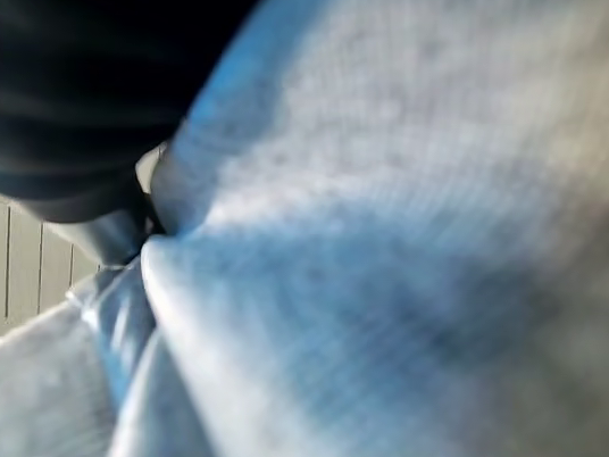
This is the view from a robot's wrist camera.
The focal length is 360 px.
depth from camera for pixel (425, 119)
A. 30.9 cm
B. 7.5 cm
C. 3.7 cm
D. 15.3 cm
B.
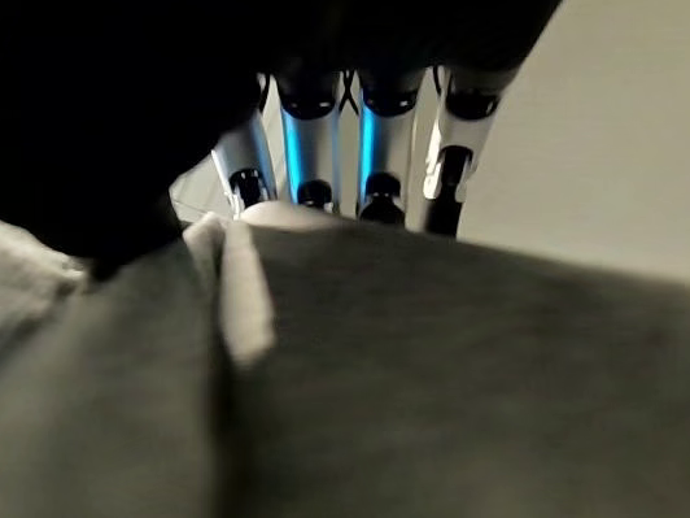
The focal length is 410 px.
depth from camera for pixel (330, 217)
A. 8.7 cm
B. 5.2 cm
A.
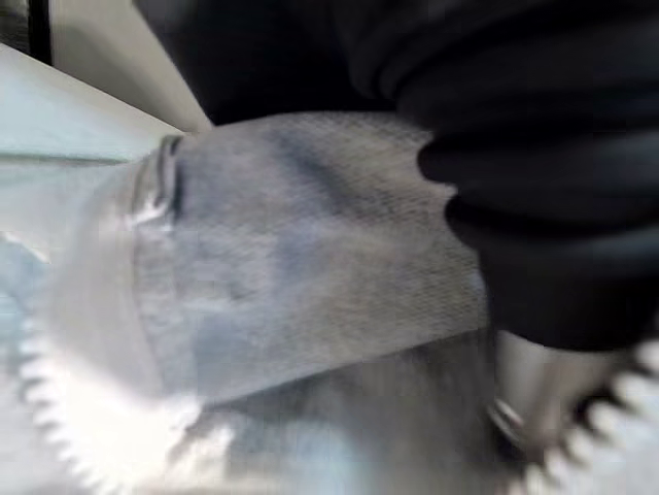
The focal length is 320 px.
depth from camera for pixel (499, 474)
A. 4.0 cm
B. 8.7 cm
B.
